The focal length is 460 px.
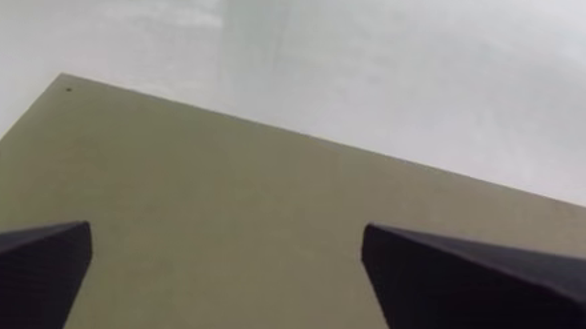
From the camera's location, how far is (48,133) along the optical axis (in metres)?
0.38

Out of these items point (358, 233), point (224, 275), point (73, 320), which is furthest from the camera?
point (358, 233)

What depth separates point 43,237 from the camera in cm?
7.8

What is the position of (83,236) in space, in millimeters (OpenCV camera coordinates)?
(-48, 17, 97)

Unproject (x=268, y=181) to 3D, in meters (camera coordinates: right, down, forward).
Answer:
(-0.022, 0.015, 0.407)

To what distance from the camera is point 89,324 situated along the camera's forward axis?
0.874 ft

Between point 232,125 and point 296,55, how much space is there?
0.491ft

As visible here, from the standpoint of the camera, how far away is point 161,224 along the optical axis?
344mm

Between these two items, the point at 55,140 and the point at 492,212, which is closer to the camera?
the point at 55,140

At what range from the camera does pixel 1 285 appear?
0.06m

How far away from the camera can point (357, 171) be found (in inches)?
17.58

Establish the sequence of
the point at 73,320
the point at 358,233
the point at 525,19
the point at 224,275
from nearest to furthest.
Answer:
1. the point at 73,320
2. the point at 224,275
3. the point at 358,233
4. the point at 525,19

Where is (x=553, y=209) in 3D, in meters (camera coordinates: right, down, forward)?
(0.308, 0.059, 0.479)

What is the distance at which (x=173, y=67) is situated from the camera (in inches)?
22.66

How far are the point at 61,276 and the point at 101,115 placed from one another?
1.201 ft

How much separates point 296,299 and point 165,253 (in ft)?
0.33

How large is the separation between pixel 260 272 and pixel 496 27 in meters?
0.40

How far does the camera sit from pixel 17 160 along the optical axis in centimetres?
34.7

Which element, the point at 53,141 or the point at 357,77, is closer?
the point at 53,141

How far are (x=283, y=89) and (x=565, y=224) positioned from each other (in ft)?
1.28

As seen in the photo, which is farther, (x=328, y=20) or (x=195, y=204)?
(x=328, y=20)

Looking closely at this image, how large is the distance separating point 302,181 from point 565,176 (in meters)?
0.46

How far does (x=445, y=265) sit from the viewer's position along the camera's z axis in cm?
7.9
